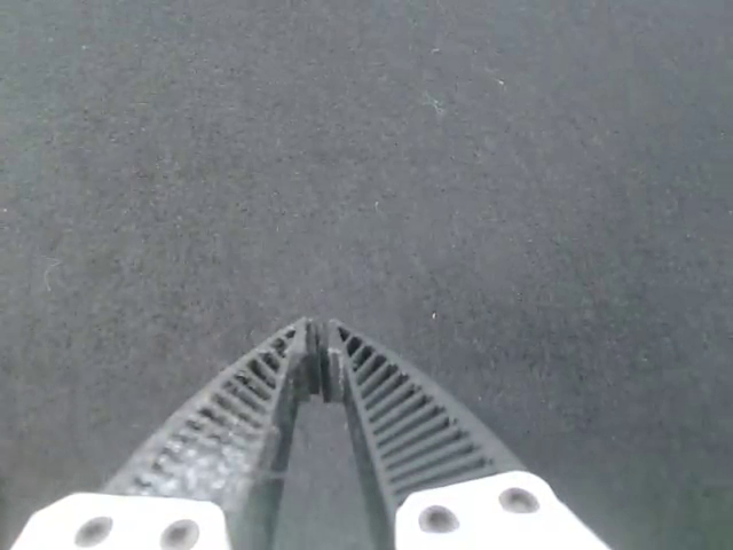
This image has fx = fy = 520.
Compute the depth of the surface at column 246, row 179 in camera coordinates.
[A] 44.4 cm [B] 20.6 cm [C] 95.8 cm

B

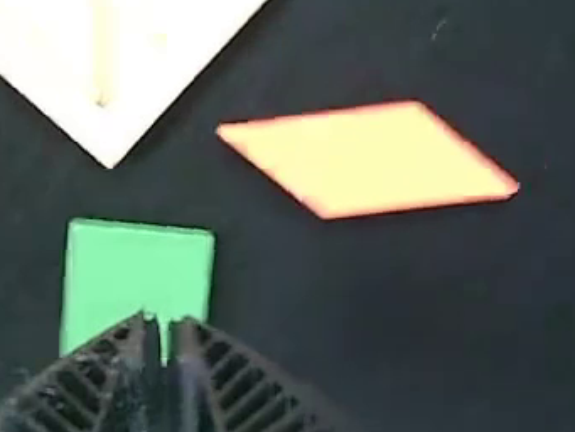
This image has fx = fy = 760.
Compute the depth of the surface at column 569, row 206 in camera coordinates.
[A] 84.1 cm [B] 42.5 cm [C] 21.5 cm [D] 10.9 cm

C

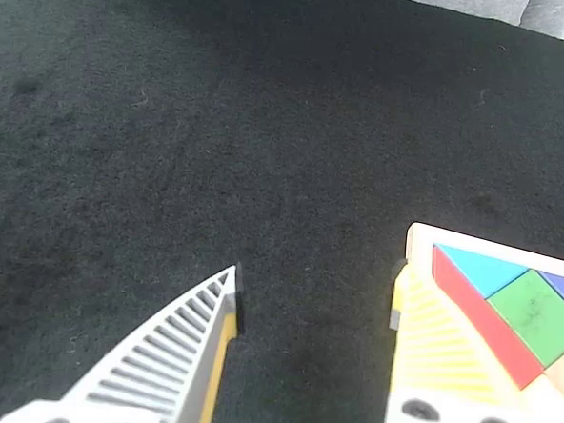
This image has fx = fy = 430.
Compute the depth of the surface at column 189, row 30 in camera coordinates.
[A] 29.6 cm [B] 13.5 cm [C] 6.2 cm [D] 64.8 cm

A

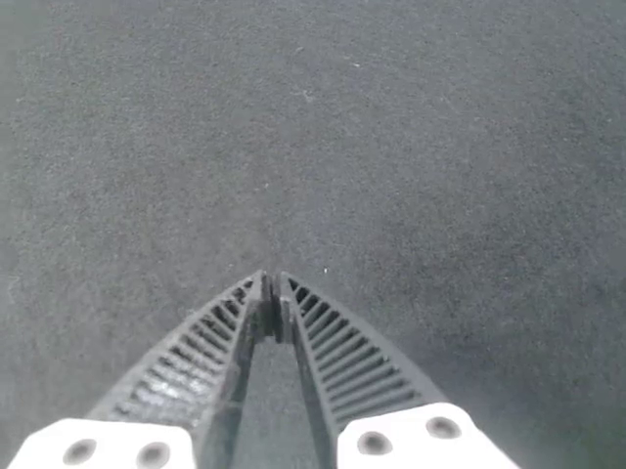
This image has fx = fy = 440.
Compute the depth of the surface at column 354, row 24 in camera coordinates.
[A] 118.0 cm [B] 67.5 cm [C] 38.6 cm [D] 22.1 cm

D

